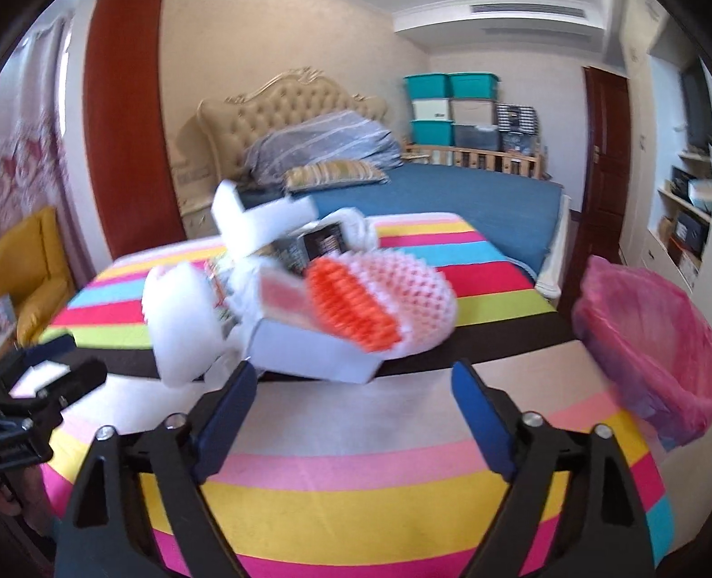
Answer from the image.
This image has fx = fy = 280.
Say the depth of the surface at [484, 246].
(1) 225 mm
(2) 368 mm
(2)
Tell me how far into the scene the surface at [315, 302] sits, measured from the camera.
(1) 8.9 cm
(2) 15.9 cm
(2)
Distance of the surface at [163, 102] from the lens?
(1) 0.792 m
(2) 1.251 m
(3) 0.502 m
(2)
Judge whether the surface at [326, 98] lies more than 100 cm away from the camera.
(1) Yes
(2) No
(1)
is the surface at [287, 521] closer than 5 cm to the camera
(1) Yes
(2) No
(2)
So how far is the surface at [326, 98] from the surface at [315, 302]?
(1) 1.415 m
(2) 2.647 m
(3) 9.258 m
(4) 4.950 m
(2)
